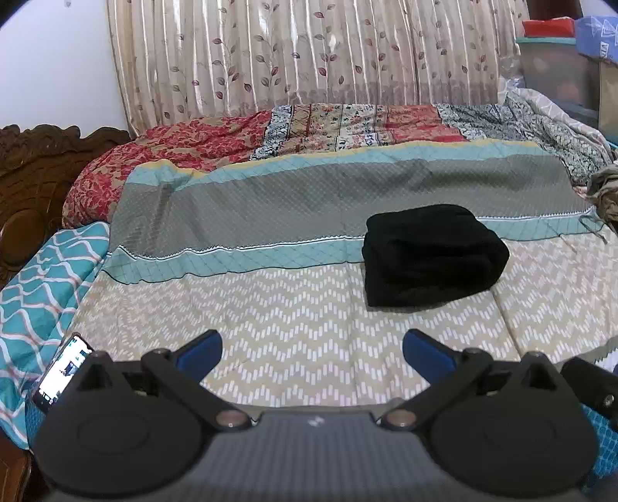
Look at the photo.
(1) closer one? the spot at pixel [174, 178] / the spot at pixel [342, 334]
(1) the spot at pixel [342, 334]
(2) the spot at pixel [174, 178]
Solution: (1) the spot at pixel [342, 334]
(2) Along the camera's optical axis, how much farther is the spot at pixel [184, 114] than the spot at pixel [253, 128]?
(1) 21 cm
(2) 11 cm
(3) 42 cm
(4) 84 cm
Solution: (1) 21 cm
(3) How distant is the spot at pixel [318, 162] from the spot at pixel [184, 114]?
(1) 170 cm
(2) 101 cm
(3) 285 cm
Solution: (2) 101 cm
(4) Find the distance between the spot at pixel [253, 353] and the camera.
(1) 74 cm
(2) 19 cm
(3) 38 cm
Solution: (3) 38 cm
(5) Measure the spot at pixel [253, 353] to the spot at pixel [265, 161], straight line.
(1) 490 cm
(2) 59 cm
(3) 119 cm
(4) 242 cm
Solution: (2) 59 cm
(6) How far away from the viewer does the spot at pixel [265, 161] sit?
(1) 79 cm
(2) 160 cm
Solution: (1) 79 cm
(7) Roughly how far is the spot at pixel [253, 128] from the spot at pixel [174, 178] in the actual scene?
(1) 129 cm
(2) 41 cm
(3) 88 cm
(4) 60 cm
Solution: (2) 41 cm
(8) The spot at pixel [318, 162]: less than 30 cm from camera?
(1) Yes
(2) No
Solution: (2) No
